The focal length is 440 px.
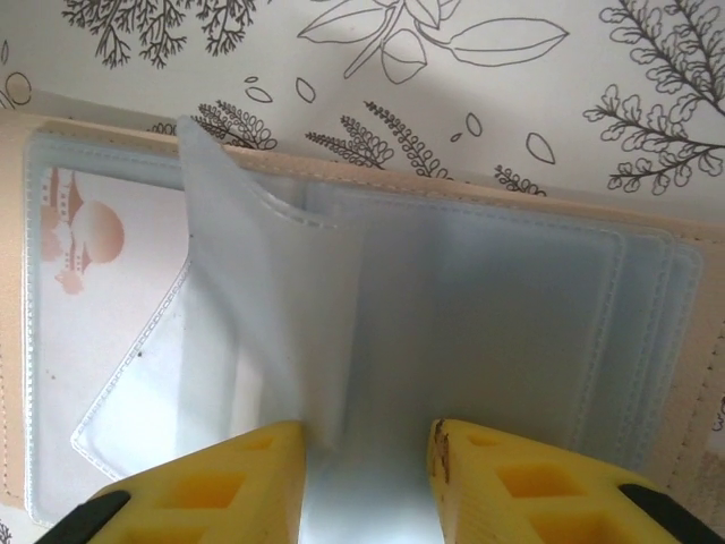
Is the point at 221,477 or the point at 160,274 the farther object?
the point at 160,274

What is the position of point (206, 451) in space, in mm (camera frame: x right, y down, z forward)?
(-27, 31, 76)

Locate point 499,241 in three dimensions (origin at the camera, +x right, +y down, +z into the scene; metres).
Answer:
(0.025, -0.006, 0.085)

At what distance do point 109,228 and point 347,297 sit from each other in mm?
56

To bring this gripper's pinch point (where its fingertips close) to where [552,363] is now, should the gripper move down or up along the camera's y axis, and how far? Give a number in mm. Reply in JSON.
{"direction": "up", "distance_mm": 18}

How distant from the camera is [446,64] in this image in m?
0.083

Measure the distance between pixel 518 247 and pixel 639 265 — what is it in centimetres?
2.2

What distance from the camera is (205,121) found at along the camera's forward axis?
96mm

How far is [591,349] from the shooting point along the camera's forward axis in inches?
3.34

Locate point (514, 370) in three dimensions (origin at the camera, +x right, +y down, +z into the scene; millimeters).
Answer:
(29, 19, 87)

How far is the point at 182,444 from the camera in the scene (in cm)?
9.9

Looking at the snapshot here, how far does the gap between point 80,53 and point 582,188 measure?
112 millimetres

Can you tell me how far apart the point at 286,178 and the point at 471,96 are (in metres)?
0.039

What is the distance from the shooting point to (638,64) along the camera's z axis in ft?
0.252

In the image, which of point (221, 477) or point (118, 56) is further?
point (118, 56)

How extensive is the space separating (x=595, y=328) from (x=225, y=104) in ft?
0.288

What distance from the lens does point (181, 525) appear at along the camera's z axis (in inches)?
2.29

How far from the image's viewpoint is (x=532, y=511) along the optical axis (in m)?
0.058

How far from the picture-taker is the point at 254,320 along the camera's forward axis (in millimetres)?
90

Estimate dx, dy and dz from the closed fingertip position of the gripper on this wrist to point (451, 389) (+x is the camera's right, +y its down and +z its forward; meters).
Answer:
(0.016, -0.012, -0.003)

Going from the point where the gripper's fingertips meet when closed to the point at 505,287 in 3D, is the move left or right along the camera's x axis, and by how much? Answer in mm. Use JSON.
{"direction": "right", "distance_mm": 26}

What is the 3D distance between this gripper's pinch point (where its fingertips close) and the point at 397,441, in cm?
0.5

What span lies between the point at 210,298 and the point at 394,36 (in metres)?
0.064

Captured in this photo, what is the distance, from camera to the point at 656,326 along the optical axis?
0.083 m
